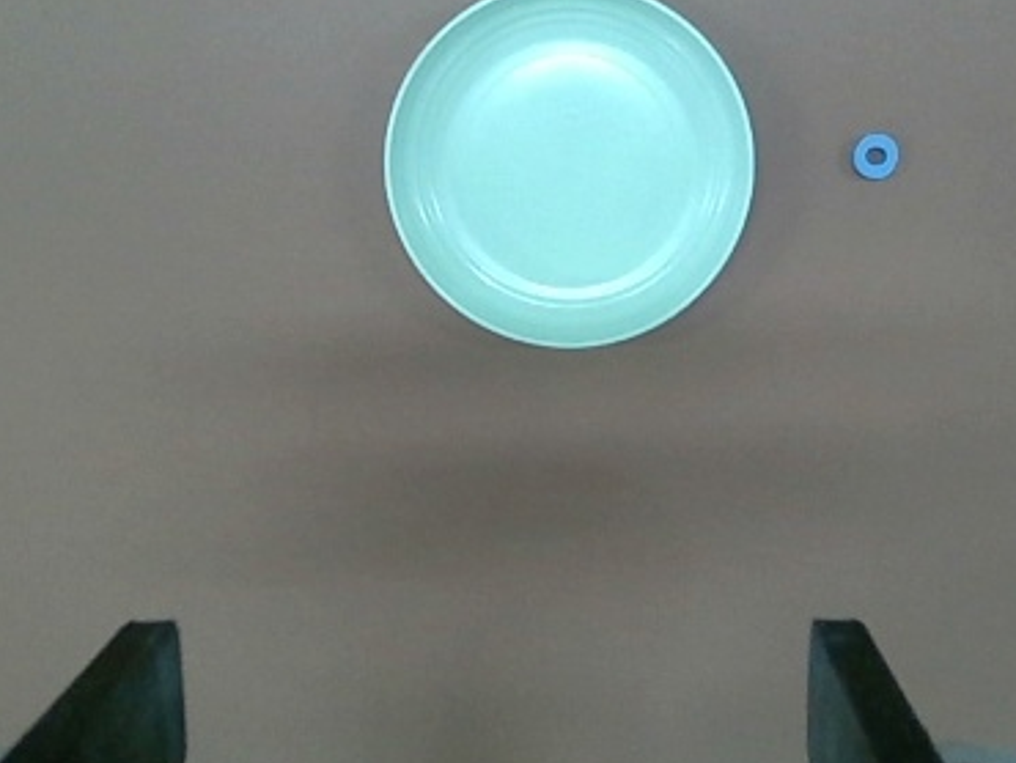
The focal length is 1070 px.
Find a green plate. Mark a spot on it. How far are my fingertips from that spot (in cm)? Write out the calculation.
Where the fingertips would meet: pixel (499, 644), depth ≈ 16.4 cm
Green plate: pixel (567, 133), depth ≈ 58.2 cm
Forward = object depth - fingertip depth = 58.2 - 16.4 = 41.8 cm
Right of the fingertips ≈ 1.1 cm
Down from the fingertips ≈ -12.2 cm
Distance = √(forward² + right² + down²) = √(41.8² + 1.1² + (-12.2)²) = 43.6 cm
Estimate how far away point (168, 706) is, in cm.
14.9
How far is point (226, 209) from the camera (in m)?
0.595
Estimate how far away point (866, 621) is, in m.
0.632
